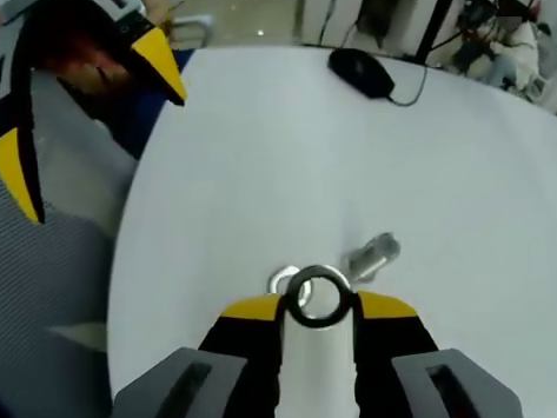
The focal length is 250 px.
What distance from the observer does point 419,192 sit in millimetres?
232

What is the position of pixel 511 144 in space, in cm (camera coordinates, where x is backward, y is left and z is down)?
(-27.1, -38.9, -10.0)

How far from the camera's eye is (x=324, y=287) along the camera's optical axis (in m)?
0.195

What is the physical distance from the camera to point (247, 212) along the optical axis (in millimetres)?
225

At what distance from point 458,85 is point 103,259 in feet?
1.970

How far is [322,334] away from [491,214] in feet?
0.786

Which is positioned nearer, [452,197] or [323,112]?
[452,197]

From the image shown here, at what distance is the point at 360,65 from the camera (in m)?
0.285

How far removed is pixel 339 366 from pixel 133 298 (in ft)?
0.600

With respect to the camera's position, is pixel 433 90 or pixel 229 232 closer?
pixel 229 232

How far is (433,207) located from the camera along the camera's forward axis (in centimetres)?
22.4

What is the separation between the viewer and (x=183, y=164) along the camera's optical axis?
0.813 feet

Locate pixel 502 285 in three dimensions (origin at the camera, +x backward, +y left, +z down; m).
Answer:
(-0.181, -0.237, 0.094)

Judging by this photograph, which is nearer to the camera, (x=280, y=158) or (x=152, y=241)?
(x=152, y=241)

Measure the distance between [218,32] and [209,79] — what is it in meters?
2.194

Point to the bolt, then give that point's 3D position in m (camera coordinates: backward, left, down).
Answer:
(371, 254), at (-0.143, -0.056, 0.029)

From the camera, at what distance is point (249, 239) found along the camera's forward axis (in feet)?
0.701

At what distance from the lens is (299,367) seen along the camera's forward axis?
16.7 centimetres

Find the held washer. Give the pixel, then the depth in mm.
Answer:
(319,297), 192 mm
